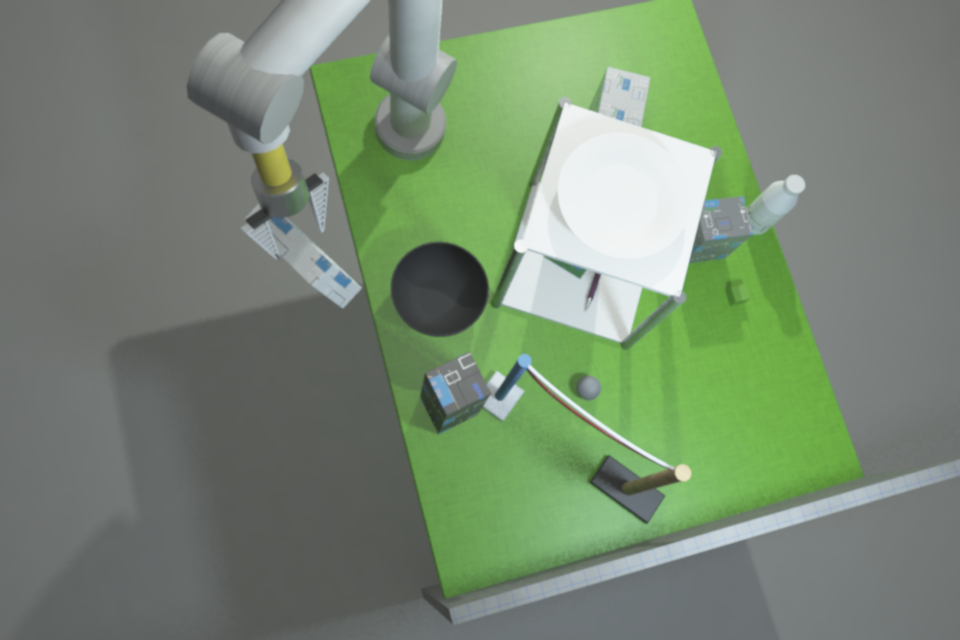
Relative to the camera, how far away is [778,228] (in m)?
2.26

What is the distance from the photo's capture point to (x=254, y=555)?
194.6 centimetres

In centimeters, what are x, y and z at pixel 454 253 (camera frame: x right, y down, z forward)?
(-4.1, -10.6, 146.6)

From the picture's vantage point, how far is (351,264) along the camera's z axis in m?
2.13

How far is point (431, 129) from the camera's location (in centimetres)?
151.8

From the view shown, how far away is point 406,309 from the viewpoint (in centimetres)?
145.4

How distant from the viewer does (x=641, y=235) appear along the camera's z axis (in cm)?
123.3

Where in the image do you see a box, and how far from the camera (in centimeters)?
(454,392), 124.8 centimeters

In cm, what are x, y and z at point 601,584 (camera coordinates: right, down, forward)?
(26.4, 57.6, 200.4)

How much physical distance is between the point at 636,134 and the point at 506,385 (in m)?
0.40

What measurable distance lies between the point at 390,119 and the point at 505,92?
0.719 ft

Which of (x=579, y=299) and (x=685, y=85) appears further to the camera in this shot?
(x=685, y=85)

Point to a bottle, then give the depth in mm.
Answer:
[774,203], 1457 mm

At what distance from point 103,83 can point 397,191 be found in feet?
3.48

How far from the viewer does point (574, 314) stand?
58.68 inches

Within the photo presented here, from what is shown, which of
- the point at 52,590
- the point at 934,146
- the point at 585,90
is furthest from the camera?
the point at 934,146

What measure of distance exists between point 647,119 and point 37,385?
139.5 centimetres

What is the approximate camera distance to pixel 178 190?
2.13 meters

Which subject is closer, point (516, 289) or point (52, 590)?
point (516, 289)
